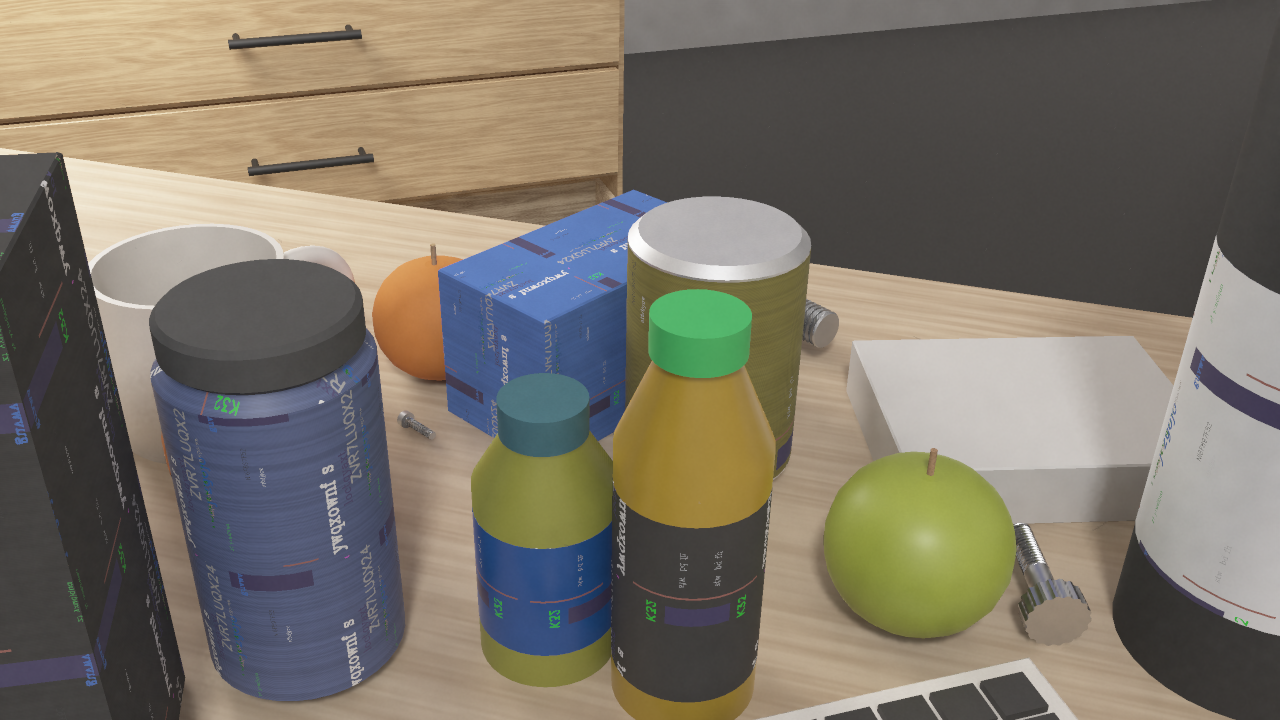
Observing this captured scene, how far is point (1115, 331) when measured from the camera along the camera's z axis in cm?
65.9

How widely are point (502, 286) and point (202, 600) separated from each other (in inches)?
7.23

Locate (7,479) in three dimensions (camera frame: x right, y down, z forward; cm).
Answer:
(-14.8, 2.8, 29.0)

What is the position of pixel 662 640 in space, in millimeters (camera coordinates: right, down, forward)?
(7, 90, 396)

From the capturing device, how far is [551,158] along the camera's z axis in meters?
1.622

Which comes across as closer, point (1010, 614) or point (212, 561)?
point (212, 561)

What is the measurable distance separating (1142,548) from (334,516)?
0.916 feet

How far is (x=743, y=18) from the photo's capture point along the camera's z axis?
3207 millimetres

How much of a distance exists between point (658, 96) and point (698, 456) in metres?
2.588

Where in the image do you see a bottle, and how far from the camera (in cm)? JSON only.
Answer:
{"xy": [690, 517], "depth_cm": 36.9}

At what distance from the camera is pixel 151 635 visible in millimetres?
387

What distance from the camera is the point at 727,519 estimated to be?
0.371 m

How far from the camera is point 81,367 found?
0.333m

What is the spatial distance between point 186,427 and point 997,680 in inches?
10.75

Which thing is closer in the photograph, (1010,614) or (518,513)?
(518,513)

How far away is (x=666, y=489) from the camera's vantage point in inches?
14.38

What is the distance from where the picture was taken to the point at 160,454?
0.539 m

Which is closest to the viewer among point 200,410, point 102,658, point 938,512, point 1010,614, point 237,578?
point 102,658
